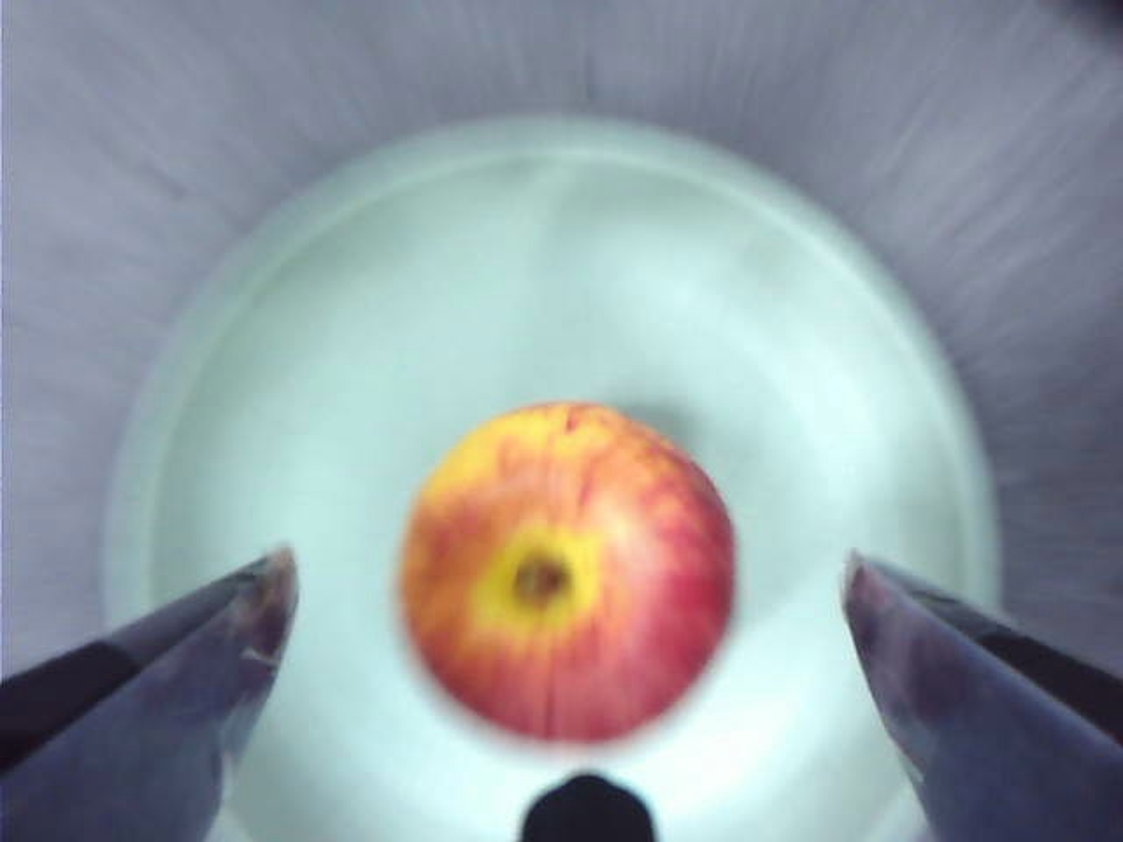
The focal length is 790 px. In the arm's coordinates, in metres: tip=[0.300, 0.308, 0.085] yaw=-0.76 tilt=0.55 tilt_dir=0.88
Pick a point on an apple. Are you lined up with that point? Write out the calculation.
Apple: pixel (565, 570)
Where the gripper would land: (575, 571)
Gap right in the image ≈ -0.001 m
Gap up in the image ≈ 0.000 m
Image right, in the arm's axes = (cos(yaw), sin(yaw)) = (cos(-0.76), sin(-0.76)) = (0.725, -0.689)
Image up, in the arm's axes = (-sin(yaw), cos(yaw)) = (0.689, 0.725)
Move = gap right · image right + gap up · image up = -0.001 · (0.725, -0.689) + 0.000 · (0.689, 0.725) = (-0.001, 0.001) m
Goal = tip + move = (0.300, 0.308) + (-0.001, 0.001) = (0.299, 0.309) m
Length of the move = √((-0.001)² + 0.001²) = 0.001 m
Lined up (within 0.02 m)? 0.001 < 0.02, so yes
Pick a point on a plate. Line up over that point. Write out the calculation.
Plate: pixel (825, 367)
Where the gripper would land: (575, 571)
Gap right in the image ≈ 0.059 m
Gap up in the image ≈ 0.049 m
Image right, in the arm's axes = (cos(yaw), sin(yaw)) = (cos(-0.76), sin(-0.76)) = (0.725, -0.689)
Image up, in the arm's axes = (-sin(yaw), cos(yaw)) = (0.689, 0.725)
Move = gap right · image right + gap up · image up = 0.059 · (0.725, -0.689) + 0.049 · (0.689, 0.725) = (0.077, -0.005) m
Goal = tip + move = (0.300, 0.308) + (0.077, -0.005) = (0.377, 0.303) m
Length of the move = √(0.077² + (-0.005)²) = 0.077 m
Already lined up (within 0.02 m)? 0.077 ≥ 0.02, so no
